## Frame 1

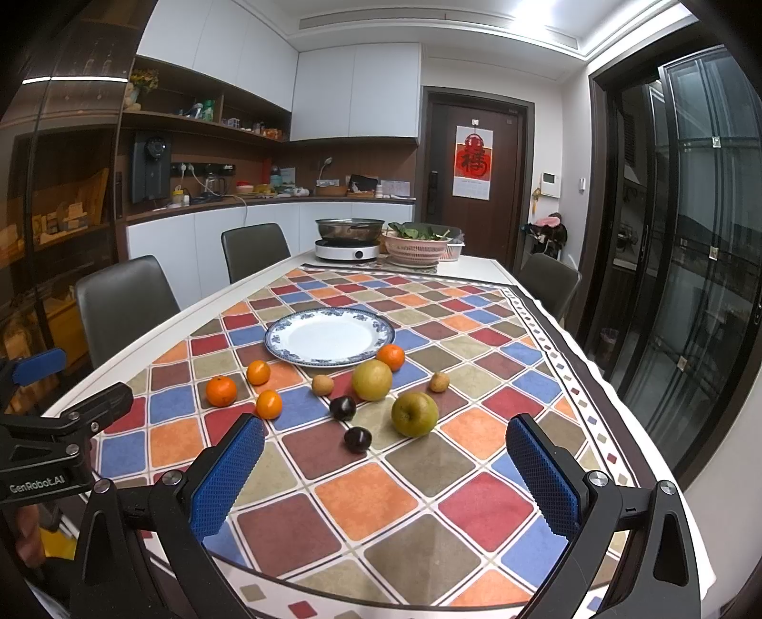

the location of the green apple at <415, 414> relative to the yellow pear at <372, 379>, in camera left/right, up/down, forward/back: 1.7 inches to the right, 1.0 inches down and 2.0 inches back
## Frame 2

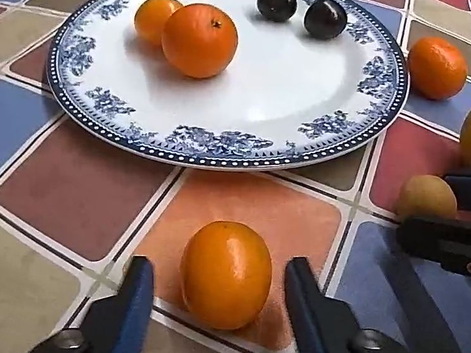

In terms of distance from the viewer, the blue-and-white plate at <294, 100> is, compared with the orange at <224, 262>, farther.
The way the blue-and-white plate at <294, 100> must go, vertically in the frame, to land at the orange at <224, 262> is down.
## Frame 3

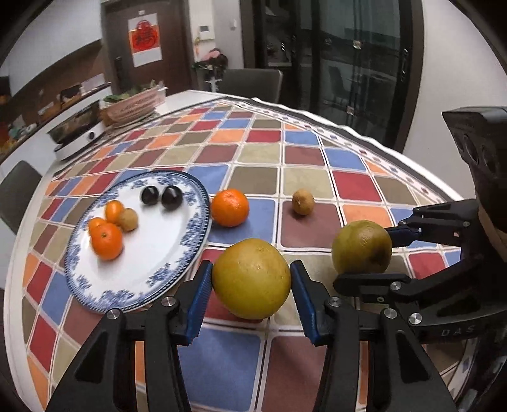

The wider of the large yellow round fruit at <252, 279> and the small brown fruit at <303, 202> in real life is the large yellow round fruit.
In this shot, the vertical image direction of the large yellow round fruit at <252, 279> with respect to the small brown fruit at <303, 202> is down.
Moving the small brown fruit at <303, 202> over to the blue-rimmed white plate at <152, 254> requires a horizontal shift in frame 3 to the left.
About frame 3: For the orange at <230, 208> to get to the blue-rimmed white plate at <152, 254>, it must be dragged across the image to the left.
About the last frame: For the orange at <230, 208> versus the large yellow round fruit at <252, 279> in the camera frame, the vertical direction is up.
